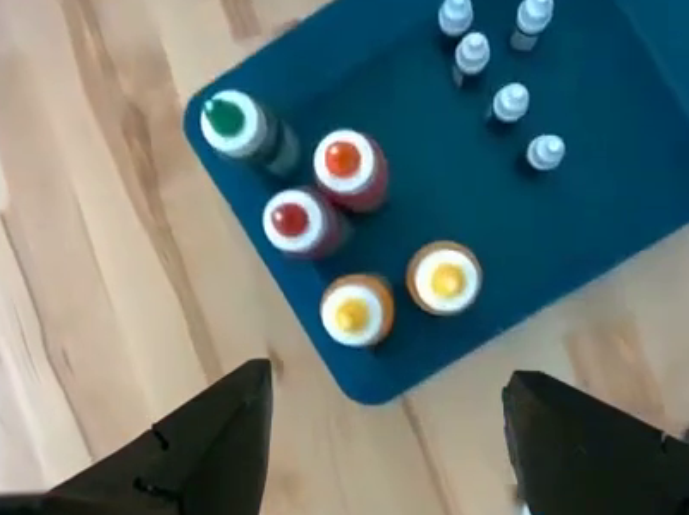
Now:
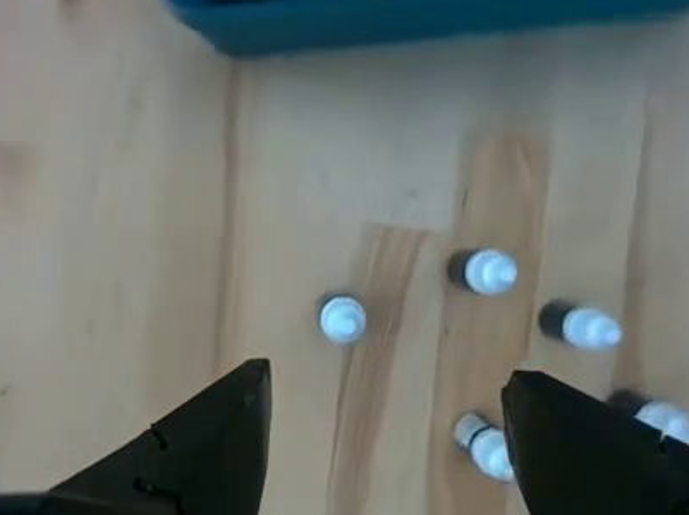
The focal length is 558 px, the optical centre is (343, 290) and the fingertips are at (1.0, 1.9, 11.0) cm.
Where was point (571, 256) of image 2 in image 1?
[685, 389]
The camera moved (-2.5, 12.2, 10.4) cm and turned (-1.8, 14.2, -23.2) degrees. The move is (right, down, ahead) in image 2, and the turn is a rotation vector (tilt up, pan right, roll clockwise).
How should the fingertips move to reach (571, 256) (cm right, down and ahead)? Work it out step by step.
Same point in image 1: (685, 389)
Lens distortion: small
With the camera's turn undone = (685, 389) rotated by (1.8, -14.2, 23.2) degrees = (464, 450)
Shift in y = 450 - 256 = 194 px
Pixels from centre = 450 - 290 = 160 px
Depth = (focal length * move down - pixels from centre * move ahead) / shift = (558 * 12.2 - 160 * 10.4) / 194 = (6807.6 - 1664) / 194 = 5143.6 / 194 = 26.5 cm
Right of the camera = (x - centre x) * depth / focal length = (571 - 343) * 26.5 / 558 = 10.8 cm
Down from the camera = (y - centre y) * depth / focal length = (256 - 290) * 26.5 / 558 = -1.6 cm
From the fingertips = (right, down, depth) - fingertips = (10.8, -1.6, 26.5) - (1.0, 1.9, 11.0) = (9.8, -3.5, 15.5) cm
If I closed now, would that point be between the fingertips? no
